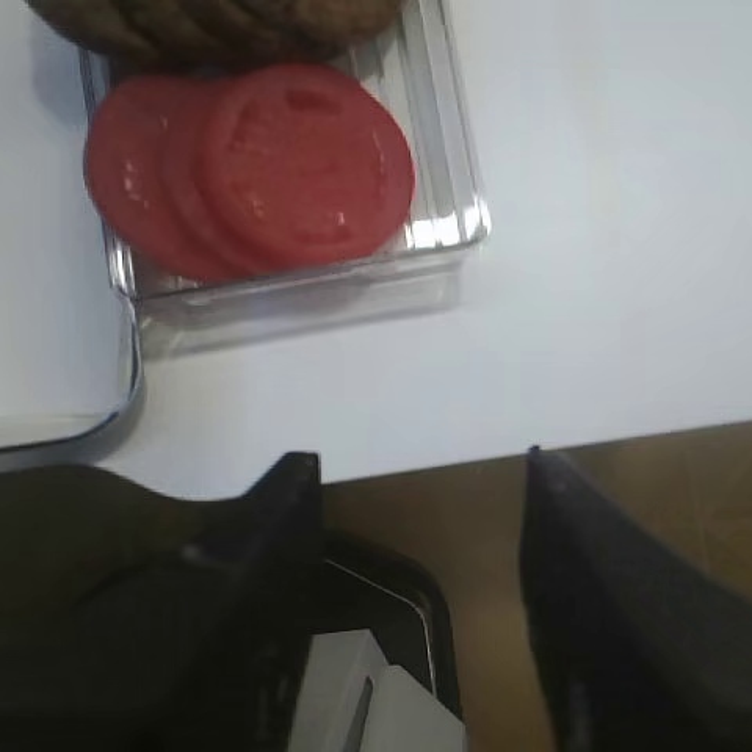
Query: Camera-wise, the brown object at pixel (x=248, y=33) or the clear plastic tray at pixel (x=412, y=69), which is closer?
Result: The brown object.
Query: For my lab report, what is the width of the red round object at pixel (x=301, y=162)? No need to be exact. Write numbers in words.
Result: Eight centimetres.
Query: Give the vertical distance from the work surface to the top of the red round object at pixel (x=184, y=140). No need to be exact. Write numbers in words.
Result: Five centimetres.
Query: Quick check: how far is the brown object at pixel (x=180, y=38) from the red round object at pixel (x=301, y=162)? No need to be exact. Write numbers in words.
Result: Six centimetres.
